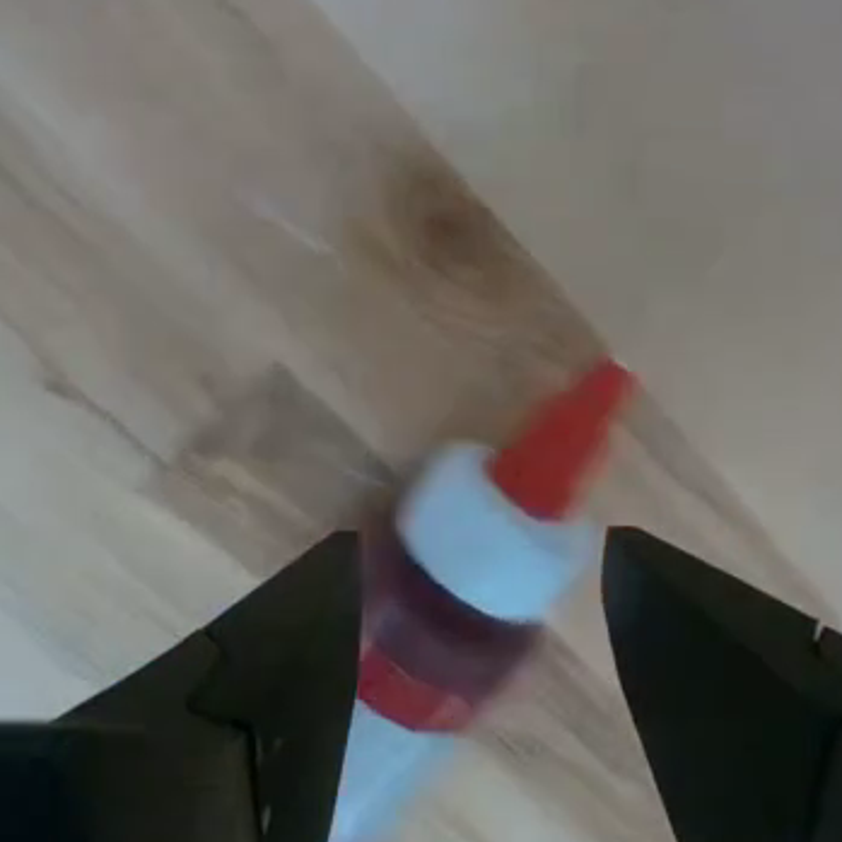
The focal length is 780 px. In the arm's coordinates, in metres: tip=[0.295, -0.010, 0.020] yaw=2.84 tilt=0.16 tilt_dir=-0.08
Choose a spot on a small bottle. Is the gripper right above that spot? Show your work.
Small bottle: pixel (481, 551)
Going straight down, the gripper lands at: (498, 519)
Offset right in the picture ≈ -0.003 m
Offset up in the picture ≈ -0.005 m
Picture right, in the arm's axes = (cos(yaw), sin(yaw)) = (cos(2.84), sin(2.84)) = (-0.955, 0.297)
Picture up, in the arm's axes = (-sin(yaw), cos(yaw)) = (-0.297, -0.955)
Move = offset right × picture right + offset up × picture up = -0.003 × (-0.955, 0.297) + (-0.005) × (-0.297, -0.955) = (0.004, 0.004) m
New position = tip + move = (0.295, -0.010) + (0.004, 0.004) = (0.299, -0.006) m
Length of the move = √(0.004² + 0.004²) = 0.006 m
Lined up (within 0.02 m)? 0.006 < 0.02, so yes
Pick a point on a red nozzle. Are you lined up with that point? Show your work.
Red nozzle: pixel (541, 466)
Going straight down, the gripper lands at: (498, 519)
Offset right in the picture ≈ 0.006 m
Offset up in the picture ≈ 0.006 m
Picture right, in the arm's axes = (cos(yaw), sin(yaw)) = (cos(2.84), sin(2.84)) = (-0.955, 0.297)
Picture up, in the arm's axes = (-sin(yaw), cos(yaw)) = (-0.297, -0.955)
Move = offset right × picture right + offset up × picture up = 0.006 × (-0.955, 0.297) + 0.006 × (-0.297, -0.955) = (-0.008, -0.004) m
New position = tip + move = (0.295, -0.010) + (-0.008, -0.004) = (0.287, -0.014) m
Length of the move = √((-0.008)² + (-0.004)²) = 0.009 m
Lined up (within 0.02 m)? 0.009 < 0.02, so yes
